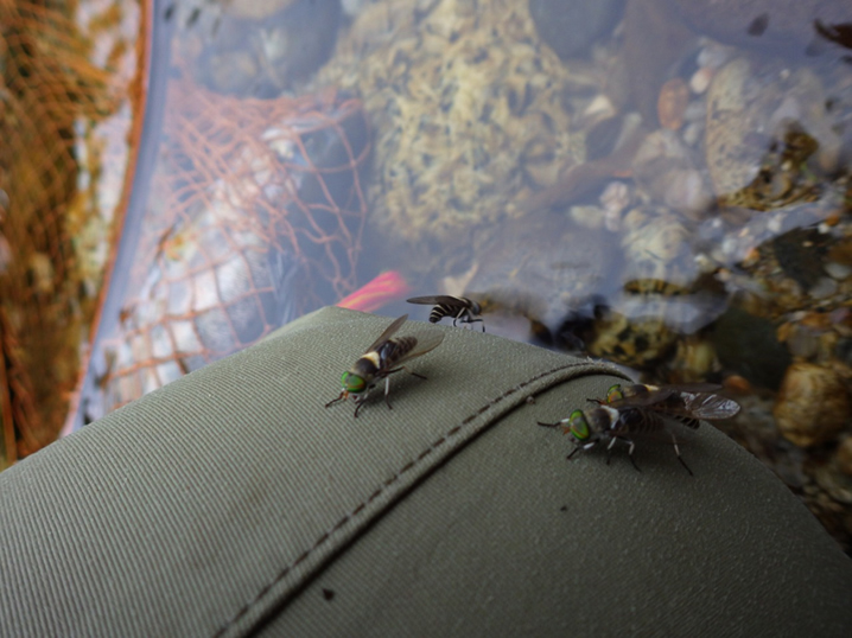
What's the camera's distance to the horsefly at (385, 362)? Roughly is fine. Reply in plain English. The depth is 3 in.
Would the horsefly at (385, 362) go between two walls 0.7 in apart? Yes
